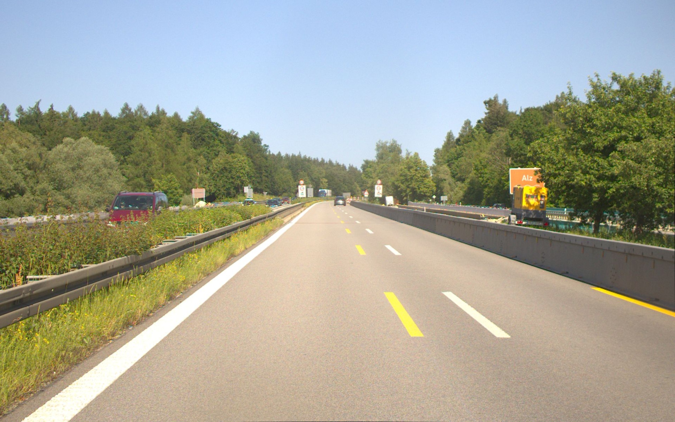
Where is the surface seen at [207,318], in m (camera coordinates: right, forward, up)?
(-1.56, 14.78, -1.36)

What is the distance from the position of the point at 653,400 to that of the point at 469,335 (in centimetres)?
411

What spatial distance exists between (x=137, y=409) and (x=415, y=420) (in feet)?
6.59

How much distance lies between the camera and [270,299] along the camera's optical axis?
57.1 ft

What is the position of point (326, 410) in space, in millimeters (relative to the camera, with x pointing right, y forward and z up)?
(-66, 8552, -1436)

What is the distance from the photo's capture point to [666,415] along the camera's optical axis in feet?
27.4

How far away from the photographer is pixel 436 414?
8.34 meters

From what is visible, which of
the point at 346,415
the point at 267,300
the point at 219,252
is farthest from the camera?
the point at 219,252

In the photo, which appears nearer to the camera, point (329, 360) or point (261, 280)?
point (329, 360)

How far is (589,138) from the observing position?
47801 mm

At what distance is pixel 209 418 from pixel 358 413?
103 cm

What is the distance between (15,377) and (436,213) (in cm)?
4467

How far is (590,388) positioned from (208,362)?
3.45 metres

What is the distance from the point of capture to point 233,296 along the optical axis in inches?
705

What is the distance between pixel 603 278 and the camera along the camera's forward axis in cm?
2047

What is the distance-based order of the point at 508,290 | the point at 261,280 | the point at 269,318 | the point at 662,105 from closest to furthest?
the point at 269,318, the point at 508,290, the point at 261,280, the point at 662,105

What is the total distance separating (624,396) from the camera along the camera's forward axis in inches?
360

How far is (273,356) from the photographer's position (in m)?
11.3

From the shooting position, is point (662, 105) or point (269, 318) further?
point (662, 105)

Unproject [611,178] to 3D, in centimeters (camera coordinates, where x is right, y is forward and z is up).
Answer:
(1028, 4491, 105)

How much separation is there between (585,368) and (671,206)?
101 ft

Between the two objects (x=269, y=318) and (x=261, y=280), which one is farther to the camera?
(x=261, y=280)

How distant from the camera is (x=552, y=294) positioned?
18.1 meters
